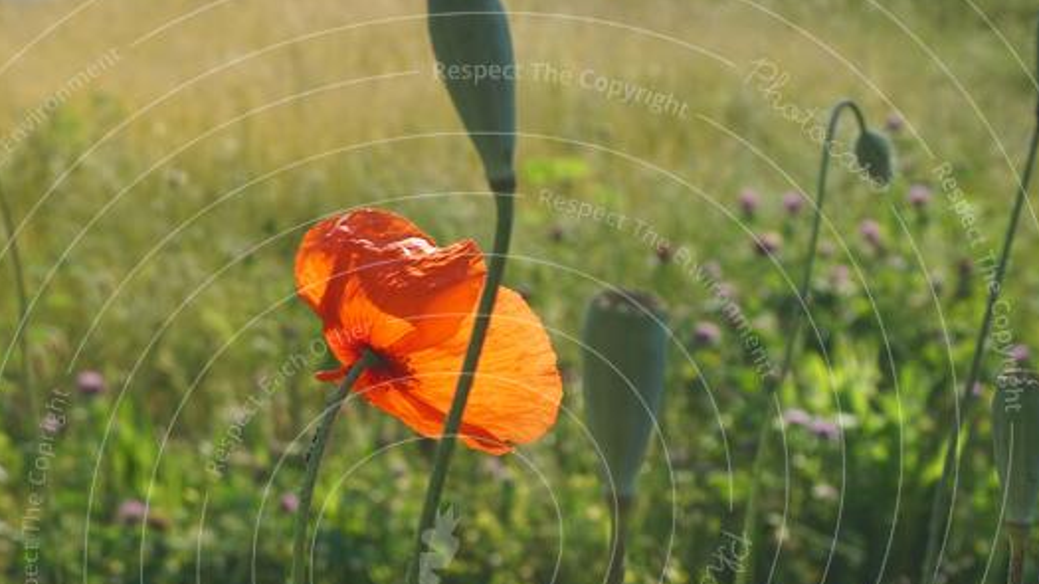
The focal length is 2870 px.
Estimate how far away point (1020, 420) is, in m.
0.325
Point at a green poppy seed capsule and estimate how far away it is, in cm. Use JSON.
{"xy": [477, 70], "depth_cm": 29.1}
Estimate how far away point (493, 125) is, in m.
0.290
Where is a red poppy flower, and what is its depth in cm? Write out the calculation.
Location: (426, 329)
Endpoints: (309, 230), (549, 428)
Size in pixels = sqrt((549 - 309)^2 + (428 - 230)^2) = 311 px
Physical size: about 3.8 cm
Depth = focal length * physical size / size in pixels = 2870 * 3.8 / 311 = 35.1 cm
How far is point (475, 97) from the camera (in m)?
0.290
